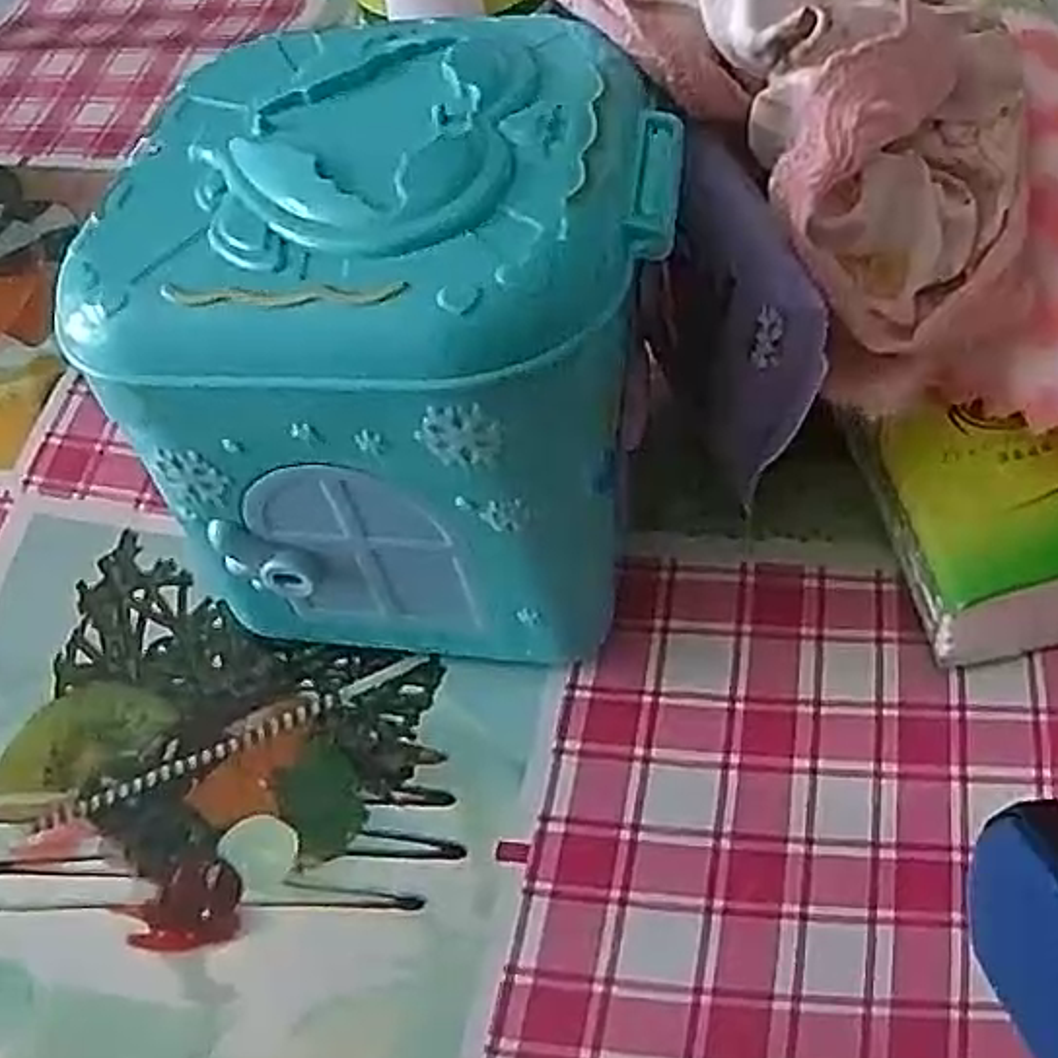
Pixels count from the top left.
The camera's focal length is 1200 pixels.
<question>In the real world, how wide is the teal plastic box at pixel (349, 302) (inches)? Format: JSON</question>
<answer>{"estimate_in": 3.0}</answer>
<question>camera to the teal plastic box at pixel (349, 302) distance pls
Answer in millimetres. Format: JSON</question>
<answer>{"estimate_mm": 142}</answer>
